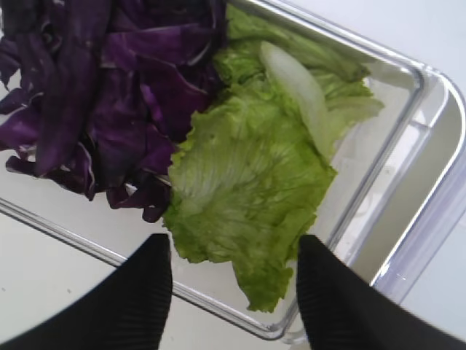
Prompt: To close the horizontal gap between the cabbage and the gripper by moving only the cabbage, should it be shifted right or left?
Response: right

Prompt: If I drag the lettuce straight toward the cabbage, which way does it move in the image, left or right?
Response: left

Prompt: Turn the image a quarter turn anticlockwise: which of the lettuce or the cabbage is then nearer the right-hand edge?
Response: the lettuce

